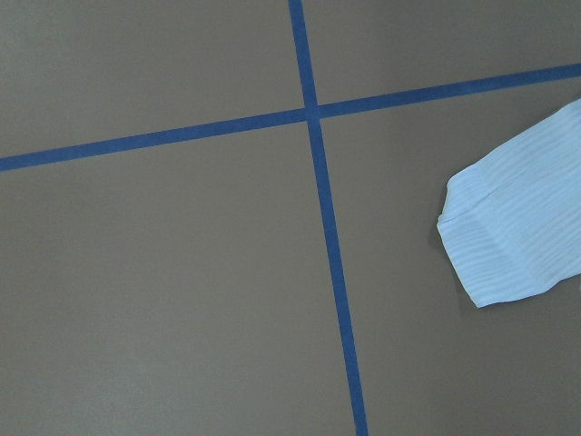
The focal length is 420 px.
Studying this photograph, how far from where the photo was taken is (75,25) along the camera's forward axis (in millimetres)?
314

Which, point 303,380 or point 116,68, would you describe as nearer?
point 116,68

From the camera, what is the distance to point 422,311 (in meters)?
0.334

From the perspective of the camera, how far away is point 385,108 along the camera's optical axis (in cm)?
32.1

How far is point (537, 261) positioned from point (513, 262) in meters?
0.019

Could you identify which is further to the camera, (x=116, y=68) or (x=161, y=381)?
(x=161, y=381)

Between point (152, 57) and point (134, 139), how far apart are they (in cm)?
6.2

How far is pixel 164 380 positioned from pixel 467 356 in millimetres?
242

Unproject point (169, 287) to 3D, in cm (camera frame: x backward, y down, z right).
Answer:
(-33.1, 5.2, -9.5)

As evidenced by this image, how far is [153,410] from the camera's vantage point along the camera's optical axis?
339 mm

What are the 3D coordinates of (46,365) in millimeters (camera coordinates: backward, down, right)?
(-335, 116, -195)

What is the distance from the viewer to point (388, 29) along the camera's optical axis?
31.6 centimetres

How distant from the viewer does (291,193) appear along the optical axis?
12.82 inches

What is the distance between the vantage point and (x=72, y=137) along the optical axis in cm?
32.1

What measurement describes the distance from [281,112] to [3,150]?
215 millimetres

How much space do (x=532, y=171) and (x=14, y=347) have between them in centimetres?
42.8

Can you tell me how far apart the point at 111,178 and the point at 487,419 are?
0.356 metres

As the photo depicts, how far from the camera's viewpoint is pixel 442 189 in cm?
32.6

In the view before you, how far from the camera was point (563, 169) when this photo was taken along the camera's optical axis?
0.323 m

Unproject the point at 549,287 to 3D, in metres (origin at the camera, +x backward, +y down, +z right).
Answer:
(-0.328, 0.052, 0.201)
